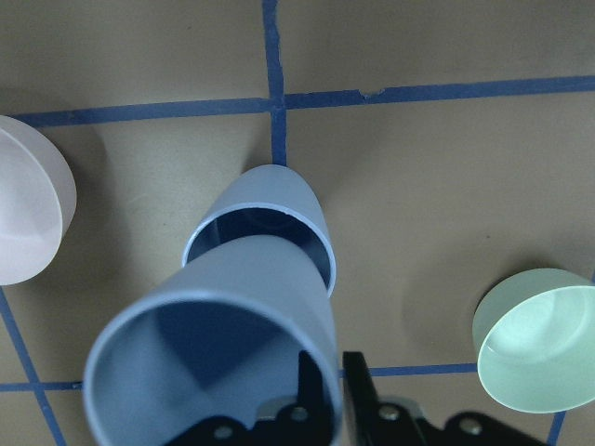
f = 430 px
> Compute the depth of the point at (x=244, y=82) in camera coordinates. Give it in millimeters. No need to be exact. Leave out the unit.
277
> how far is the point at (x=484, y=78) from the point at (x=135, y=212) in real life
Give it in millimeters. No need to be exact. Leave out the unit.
255
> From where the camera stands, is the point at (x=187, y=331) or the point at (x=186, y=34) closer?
point at (x=187, y=331)
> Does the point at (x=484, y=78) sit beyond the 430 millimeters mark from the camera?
No.
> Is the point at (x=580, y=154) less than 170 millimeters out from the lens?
No.
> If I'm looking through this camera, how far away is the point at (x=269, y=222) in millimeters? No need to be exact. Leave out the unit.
295
